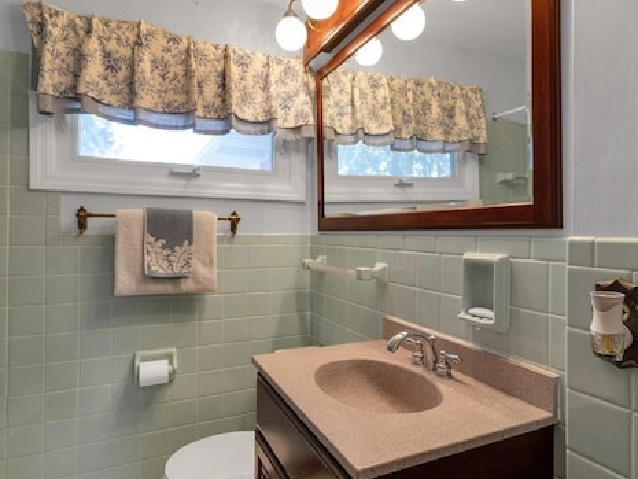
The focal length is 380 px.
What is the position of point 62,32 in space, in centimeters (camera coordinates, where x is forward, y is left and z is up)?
(148, 97, 78)

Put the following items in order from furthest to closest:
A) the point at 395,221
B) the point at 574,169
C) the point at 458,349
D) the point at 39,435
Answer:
1. the point at 39,435
2. the point at 395,221
3. the point at 458,349
4. the point at 574,169

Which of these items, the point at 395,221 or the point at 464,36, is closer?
the point at 464,36

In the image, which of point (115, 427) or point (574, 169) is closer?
point (574, 169)

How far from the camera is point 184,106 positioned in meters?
1.65

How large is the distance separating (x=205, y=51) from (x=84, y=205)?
827 millimetres

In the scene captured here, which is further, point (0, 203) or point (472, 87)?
point (0, 203)

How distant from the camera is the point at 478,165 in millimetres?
1017

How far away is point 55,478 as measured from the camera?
1554 mm

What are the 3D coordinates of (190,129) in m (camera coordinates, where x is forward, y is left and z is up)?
(1.72, 0.57, 0.49)

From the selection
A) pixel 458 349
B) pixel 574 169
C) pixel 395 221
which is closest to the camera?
pixel 574 169

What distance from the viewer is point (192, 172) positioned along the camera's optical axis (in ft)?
5.68

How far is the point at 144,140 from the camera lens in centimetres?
170

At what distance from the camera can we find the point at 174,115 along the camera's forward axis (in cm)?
166

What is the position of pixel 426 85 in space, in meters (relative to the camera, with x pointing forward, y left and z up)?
(1.21, -0.34, 0.49)

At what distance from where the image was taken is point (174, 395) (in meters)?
1.72

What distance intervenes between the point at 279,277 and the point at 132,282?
654mm

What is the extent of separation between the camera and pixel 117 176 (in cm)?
163

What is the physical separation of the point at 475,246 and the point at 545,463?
497 mm

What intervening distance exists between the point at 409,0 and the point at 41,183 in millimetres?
1495

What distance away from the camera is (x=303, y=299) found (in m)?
1.97

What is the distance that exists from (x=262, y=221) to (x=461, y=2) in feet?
3.95

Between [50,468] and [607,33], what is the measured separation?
7.26 ft
